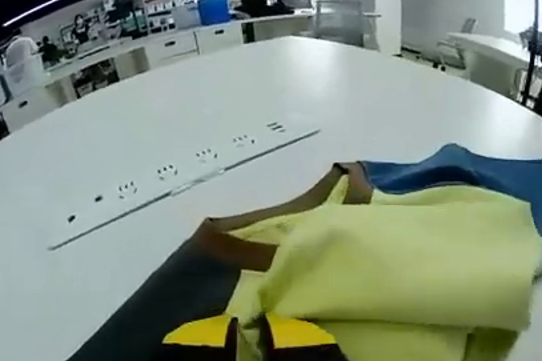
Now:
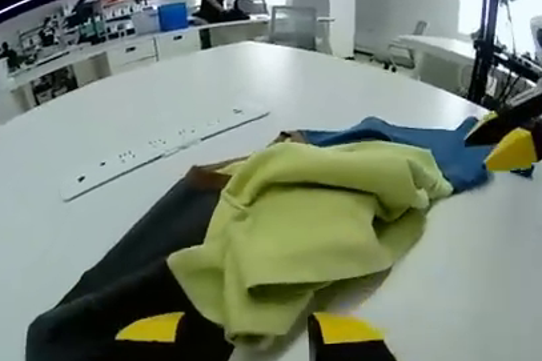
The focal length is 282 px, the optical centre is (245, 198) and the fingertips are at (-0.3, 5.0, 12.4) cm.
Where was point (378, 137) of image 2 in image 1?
[463, 179]
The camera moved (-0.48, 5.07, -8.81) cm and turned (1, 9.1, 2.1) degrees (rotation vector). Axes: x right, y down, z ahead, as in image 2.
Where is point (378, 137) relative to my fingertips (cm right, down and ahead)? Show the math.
In image 1: (463, 179)
Lens distortion: noticeable, but triangulation still works here
Without the rotation = (463, 179) rotated by (-1, -9.1, -2.1) degrees = (398, 179)
Parallax in y = 179 − 137 = 42 px
Pixels from centre = 179 − 198 = -19 px
Depth = (focal length × move down − pixels from centre × move ahead) / parallax = (282 × 5.07 − (-19) × (-8.81)) / 42 = (1429.74 − 167.39) / 42 = 1262.35 / 42 = 30.1 cm
Right of the camera ≈ 15.8 cm
Down from the camera ≈ -7.2 cm
Offset = (right, down, depth) − fingertips = (15.8, -7.2, 30.1) − (-0.3, 5.0, 12.4) = (16.1, -12.2, 17.7) cm
Between the fingers? no
